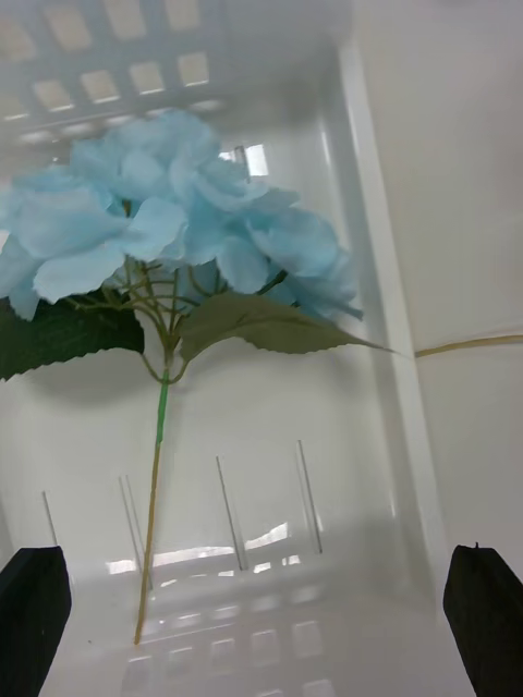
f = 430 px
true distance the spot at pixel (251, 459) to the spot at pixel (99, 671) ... 0.150m
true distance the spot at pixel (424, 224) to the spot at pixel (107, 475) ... 0.249m
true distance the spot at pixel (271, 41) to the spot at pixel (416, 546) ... 0.289m
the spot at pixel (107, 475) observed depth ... 0.258m
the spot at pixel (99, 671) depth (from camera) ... 0.246m
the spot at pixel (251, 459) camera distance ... 0.261m
